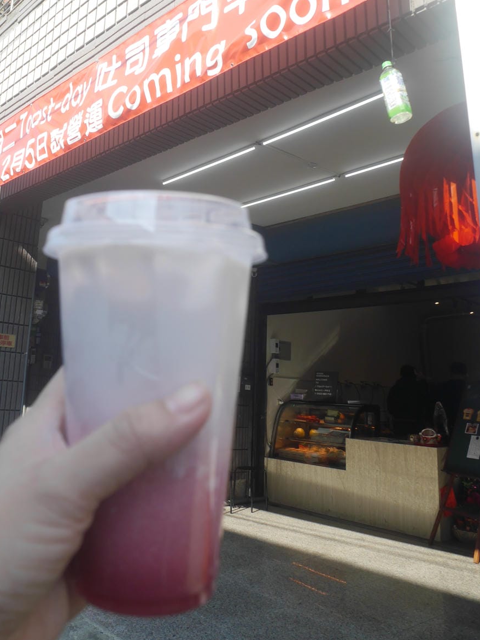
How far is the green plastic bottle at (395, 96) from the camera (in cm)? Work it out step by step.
Edge pixels: (386, 60), (403, 123)
True size ≈ 21.2 cm
Apparent size = √((403 − 386)² + (123 − 60)²) = 65 px
Focal length ≈ 710 px
Distance from the camera = focal length × true size / apparent size = 710 × 21.2 / 65 = 231.6 cm
